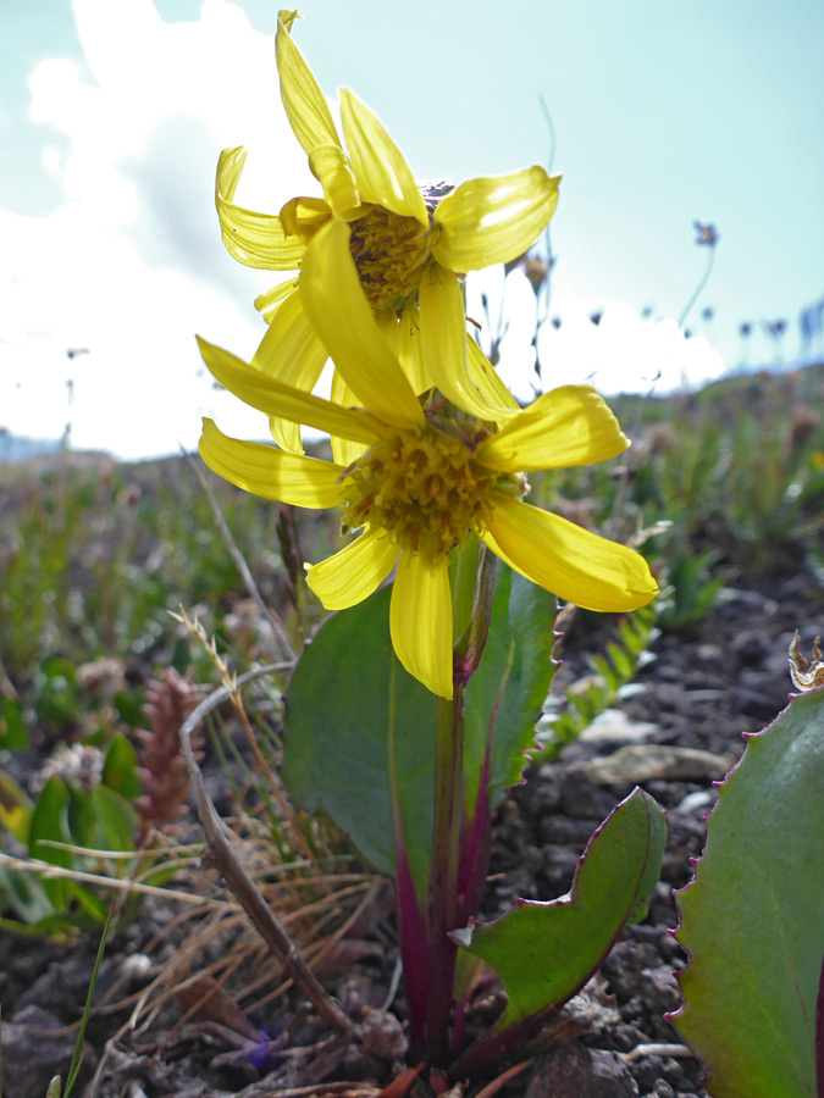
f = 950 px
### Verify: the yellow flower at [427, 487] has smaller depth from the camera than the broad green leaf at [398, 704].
yes

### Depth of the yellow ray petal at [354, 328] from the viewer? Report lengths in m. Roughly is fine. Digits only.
0.07

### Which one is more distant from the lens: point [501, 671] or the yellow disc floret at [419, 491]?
point [501, 671]

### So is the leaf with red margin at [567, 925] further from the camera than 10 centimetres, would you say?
no

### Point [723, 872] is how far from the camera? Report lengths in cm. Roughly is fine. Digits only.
8

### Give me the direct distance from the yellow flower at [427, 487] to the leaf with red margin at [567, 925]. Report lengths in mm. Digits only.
39

